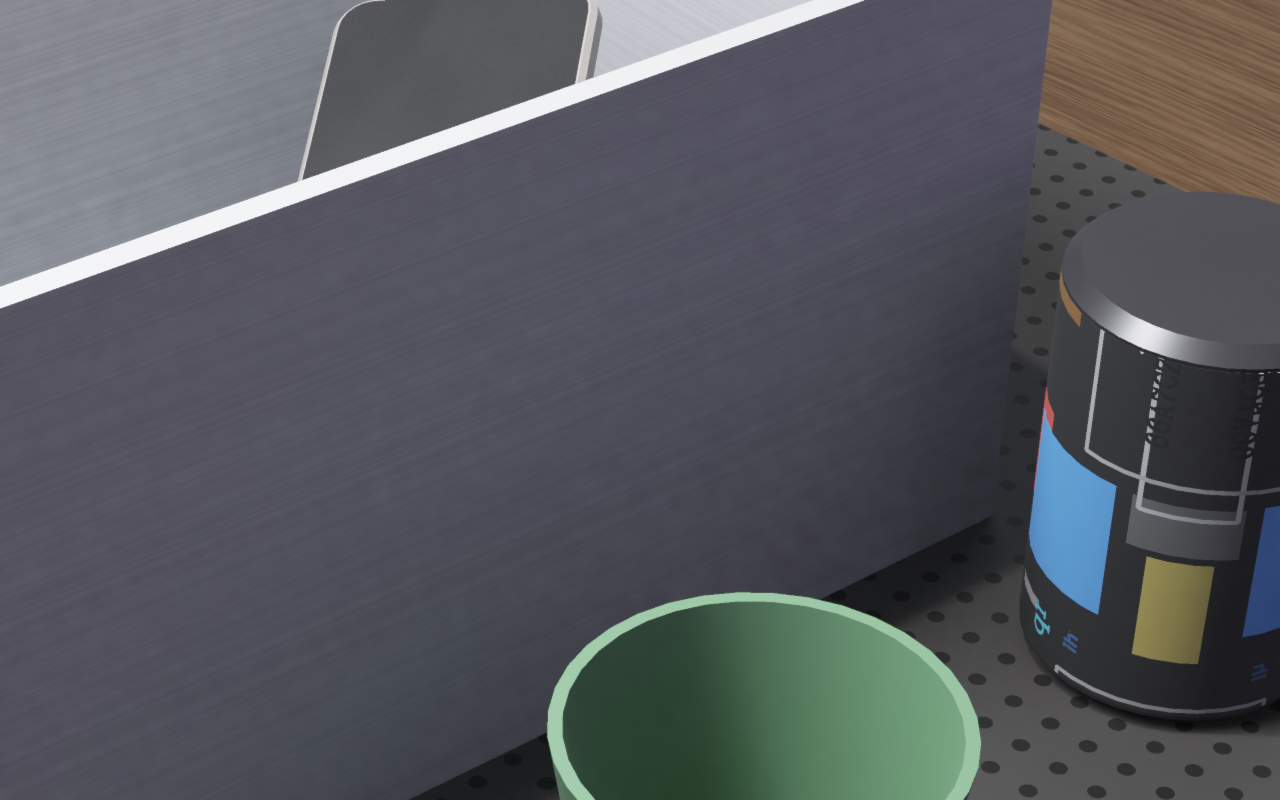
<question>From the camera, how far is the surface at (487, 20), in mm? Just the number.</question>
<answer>798</answer>
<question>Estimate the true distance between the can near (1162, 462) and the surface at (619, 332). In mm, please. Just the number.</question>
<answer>128</answer>
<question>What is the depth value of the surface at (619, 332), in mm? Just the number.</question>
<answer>683</answer>
